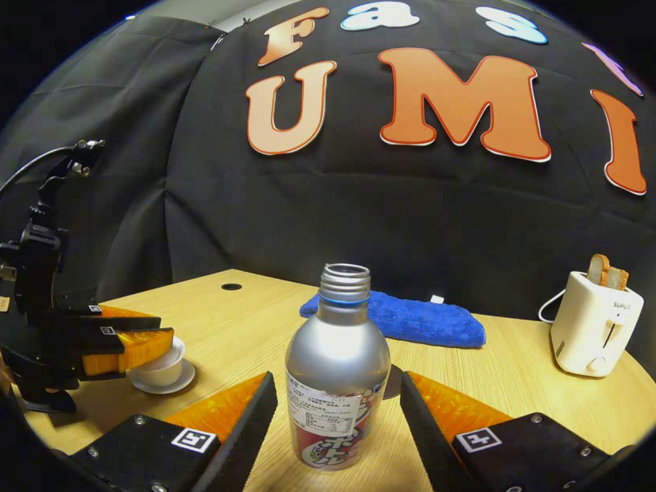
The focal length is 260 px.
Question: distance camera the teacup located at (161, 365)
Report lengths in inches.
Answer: 7.4 inches

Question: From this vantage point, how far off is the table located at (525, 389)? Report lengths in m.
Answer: 0.199 meters

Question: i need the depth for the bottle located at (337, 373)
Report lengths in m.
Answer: 0.099 meters

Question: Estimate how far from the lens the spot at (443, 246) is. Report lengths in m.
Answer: 0.467 meters

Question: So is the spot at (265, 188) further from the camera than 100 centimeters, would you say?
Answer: no

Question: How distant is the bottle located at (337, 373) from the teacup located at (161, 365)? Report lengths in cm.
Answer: 20.4 centimeters

